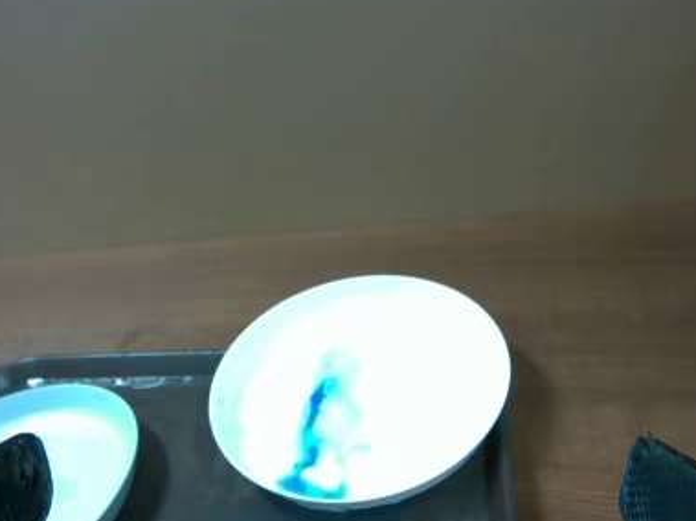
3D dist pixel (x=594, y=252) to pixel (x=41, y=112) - 58.2 cm
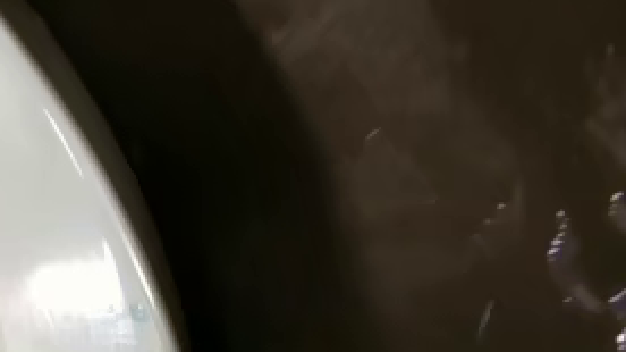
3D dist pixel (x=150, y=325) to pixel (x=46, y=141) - 2.7 cm
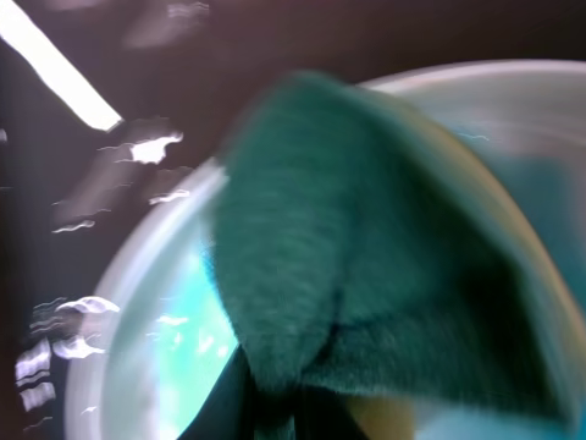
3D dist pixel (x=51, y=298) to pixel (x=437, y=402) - 11.6 cm
